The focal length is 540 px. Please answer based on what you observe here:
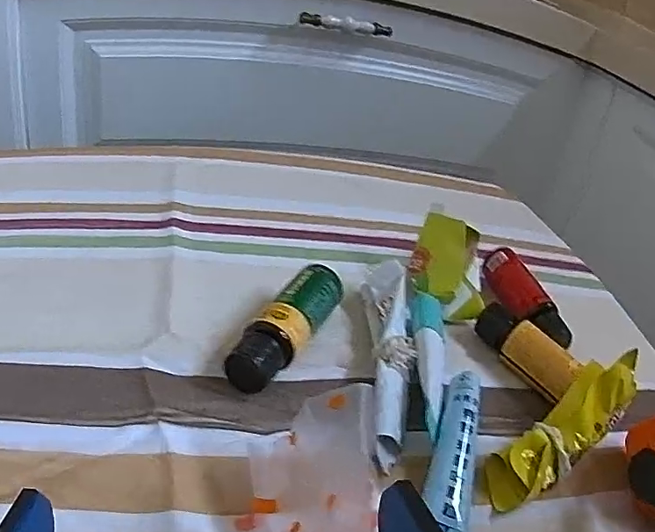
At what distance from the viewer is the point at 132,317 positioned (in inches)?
8.66

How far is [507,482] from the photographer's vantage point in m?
0.182

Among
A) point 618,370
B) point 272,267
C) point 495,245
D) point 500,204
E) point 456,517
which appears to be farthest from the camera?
point 500,204

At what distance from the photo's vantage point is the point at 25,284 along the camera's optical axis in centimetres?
22.4

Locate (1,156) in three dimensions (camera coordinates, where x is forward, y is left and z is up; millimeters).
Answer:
(337, 231, 90)

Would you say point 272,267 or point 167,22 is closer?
point 272,267

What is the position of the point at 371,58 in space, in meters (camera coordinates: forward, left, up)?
(0.673, -0.067, 0.273)

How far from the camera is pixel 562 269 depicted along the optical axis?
0.354 meters

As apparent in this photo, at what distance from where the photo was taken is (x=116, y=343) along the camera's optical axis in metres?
0.204

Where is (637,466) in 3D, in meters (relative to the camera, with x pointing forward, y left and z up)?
(0.178, -0.128, -0.071)

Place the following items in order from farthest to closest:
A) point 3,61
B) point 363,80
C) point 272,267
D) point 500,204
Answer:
point 363,80
point 3,61
point 500,204
point 272,267

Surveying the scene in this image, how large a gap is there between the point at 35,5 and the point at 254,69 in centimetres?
27.7

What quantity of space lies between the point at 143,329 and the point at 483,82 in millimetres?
669

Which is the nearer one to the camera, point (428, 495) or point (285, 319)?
point (428, 495)

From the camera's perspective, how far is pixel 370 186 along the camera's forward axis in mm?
392

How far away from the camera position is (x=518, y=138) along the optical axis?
2.622 ft

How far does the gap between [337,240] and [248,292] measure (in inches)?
3.11

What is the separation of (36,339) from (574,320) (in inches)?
11.32

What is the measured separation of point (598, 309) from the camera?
0.320 metres

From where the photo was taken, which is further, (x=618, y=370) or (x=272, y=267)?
(x=272, y=267)

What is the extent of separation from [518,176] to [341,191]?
565 mm

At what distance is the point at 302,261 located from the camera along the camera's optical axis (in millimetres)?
286

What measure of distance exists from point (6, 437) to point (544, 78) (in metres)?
0.820
